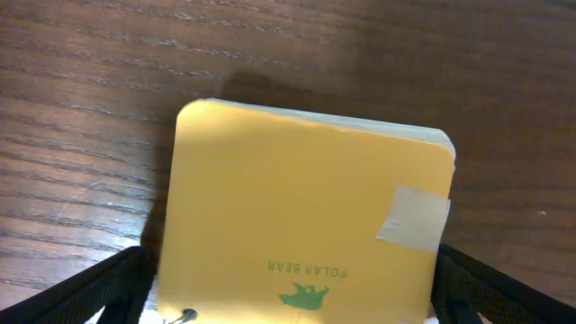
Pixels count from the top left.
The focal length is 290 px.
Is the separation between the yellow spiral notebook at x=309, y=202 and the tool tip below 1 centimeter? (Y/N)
N
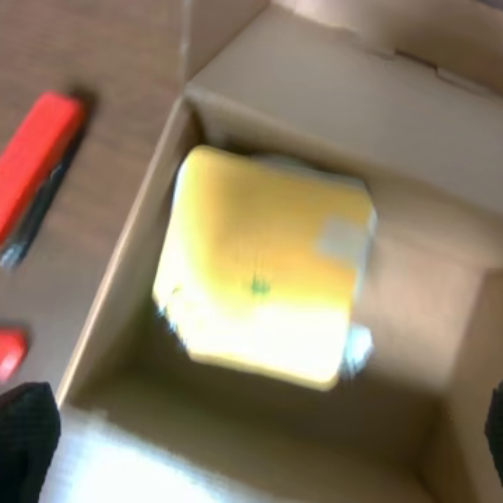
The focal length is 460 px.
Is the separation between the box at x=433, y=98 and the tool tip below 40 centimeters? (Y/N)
Y
